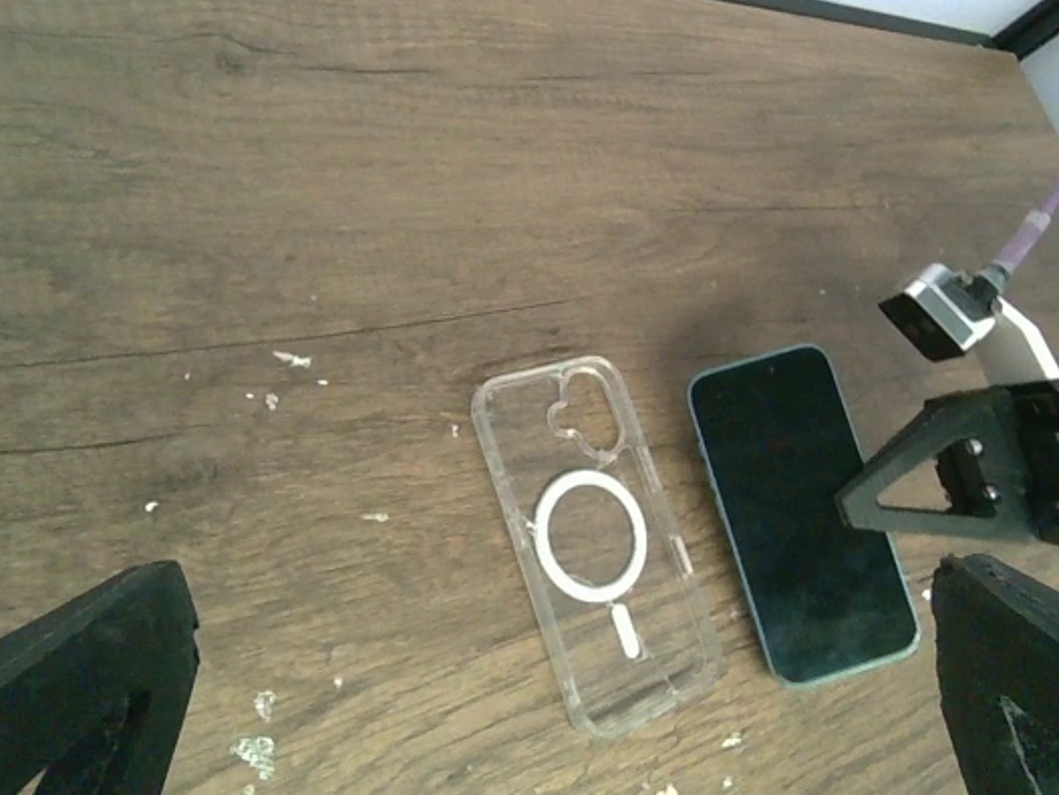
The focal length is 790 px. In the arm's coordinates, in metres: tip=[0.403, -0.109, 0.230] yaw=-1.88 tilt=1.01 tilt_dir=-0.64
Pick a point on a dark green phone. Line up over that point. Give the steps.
Dark green phone: pixel (800, 514)
Where the gripper would land: (269, 691)
Gap right in the picture ≈ 0.218 m
Gap up in the picture ≈ 0.077 m
Picture right, in the arm's axes = (cos(yaw), sin(yaw)) = (cos(-1.88), sin(-1.88)) = (-0.304, -0.953)
Picture up, in the arm's axes = (-sin(yaw), cos(yaw)) = (0.953, -0.304)
Move = gap right × picture right + gap up × picture up = 0.218 × (-0.304, -0.953) + 0.077 × (0.953, -0.304) = (0.007, -0.231) m
New position = tip + move = (0.403, -0.109) + (0.007, -0.231) = (0.410, -0.340) m
Distance to move = √(0.007² + (-0.231)²) = 0.231 m
Lined up to begin with (within 0.02 m)? 0.231 ≥ 0.02, so no
